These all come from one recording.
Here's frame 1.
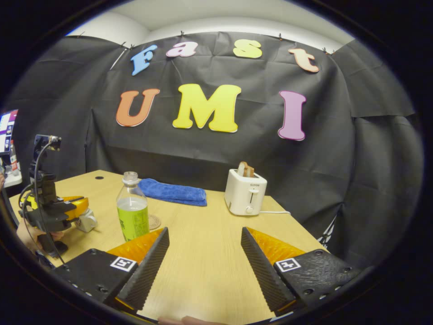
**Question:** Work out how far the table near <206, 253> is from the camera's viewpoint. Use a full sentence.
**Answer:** The estimated depth of the table near <206, 253> from the camera is 11.1 inches.

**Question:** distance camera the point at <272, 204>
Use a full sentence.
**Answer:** Relative to the camera, the point at <272, 204> sits at a depth of 24.8 inches.

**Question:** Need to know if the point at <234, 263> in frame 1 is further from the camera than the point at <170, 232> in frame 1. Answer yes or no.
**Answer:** No.

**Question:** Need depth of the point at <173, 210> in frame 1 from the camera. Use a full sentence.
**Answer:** Looking through the camera, the point at <173, 210> in frame 1 is about 19.4 inches away.

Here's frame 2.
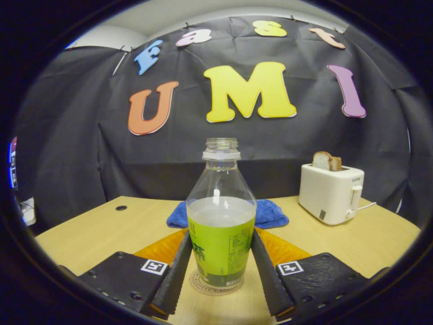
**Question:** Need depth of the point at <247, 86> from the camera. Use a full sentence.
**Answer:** Relative to the camera, the point at <247, 86> sits at a depth of 19.8 inches.

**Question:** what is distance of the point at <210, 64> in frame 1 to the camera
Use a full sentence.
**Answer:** Seen from the camera, the point at <210, 64> in frame 1 lies at a depth of 28.0 inches.

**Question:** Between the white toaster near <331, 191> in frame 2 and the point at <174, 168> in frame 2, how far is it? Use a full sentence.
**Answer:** The Euclidean distance from the point at <174, 168> in frame 2 to the white toaster near <331, 191> in frame 2 measures 23.3 inches.

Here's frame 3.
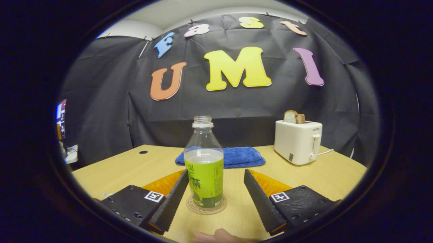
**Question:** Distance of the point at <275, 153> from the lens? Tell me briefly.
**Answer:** The point at <275, 153> sits 16.9 inches from the camera.

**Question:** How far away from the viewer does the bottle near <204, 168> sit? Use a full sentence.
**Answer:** The bottle near <204, 168> lies at roughly 5.1 inches from the camera.

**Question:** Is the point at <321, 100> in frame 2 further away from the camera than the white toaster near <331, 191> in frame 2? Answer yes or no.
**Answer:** Yes.

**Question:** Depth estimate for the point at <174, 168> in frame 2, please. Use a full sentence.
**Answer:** The distance between the lens and the point at <174, 168> in frame 2 is 24.5 inches.

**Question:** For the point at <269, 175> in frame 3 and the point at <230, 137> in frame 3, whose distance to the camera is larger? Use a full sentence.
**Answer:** Between the point at <269, 175> in frame 3 and the point at <230, 137> in frame 3, the object deeper in the scene is the point at <230, 137> in frame 3.

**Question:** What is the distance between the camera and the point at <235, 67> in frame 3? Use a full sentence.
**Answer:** The point at <235, 67> in frame 3 lies at roughly 20.5 inches from the camera.

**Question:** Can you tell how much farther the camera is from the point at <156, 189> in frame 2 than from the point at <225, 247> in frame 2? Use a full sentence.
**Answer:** Relative to the point at <225, 247> in frame 2, the point at <156, 189> in frame 2 is further back by 22.6 inches.

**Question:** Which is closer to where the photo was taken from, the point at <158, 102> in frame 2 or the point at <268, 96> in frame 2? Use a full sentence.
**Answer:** Between the point at <158, 102> in frame 2 and the point at <268, 96> in frame 2, the one more in the foreground is the point at <268, 96> in frame 2.

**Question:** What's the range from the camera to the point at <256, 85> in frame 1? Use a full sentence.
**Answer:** The point at <256, 85> in frame 1 appears at a camera distance of 26.4 inches.

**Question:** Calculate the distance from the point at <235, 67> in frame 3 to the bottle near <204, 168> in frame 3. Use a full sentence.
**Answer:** A string stretched from the point at <235, 67> in frame 3 to the bottle near <204, 168> in frame 3 would measure 23.0 inches.

